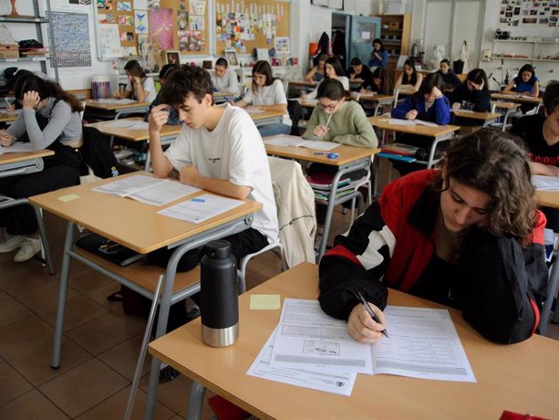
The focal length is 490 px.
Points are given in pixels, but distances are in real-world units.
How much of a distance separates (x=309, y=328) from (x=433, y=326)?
0.99 feet

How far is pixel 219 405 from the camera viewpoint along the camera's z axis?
4.04ft

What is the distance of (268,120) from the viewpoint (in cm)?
489

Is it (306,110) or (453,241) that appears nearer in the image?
(453,241)

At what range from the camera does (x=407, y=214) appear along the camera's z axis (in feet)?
4.48

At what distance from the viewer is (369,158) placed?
318 centimetres

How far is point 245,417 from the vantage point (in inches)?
49.5

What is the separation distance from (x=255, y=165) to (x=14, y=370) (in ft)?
4.58

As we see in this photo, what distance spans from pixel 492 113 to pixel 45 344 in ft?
15.8

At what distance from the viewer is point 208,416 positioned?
6.21 feet

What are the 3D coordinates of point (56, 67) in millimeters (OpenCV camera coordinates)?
(-2651, -1694, 5832)

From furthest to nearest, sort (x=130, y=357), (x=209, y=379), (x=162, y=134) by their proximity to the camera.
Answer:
(x=162, y=134) > (x=130, y=357) > (x=209, y=379)

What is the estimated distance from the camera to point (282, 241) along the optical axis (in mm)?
2303

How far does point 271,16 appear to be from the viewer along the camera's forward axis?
331 inches

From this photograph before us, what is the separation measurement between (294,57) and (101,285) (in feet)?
23.1

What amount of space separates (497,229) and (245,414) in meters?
0.78

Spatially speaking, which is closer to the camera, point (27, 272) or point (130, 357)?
point (130, 357)

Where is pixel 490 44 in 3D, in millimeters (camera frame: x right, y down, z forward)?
(4196, -3297, 9599)

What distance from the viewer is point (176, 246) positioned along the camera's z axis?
5.56ft

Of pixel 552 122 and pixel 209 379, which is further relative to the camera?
pixel 552 122

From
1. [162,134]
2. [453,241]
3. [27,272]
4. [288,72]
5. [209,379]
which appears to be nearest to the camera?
[209,379]

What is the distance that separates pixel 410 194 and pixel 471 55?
31.8 ft

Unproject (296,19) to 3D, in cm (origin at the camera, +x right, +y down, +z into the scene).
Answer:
(31, -342, 875)
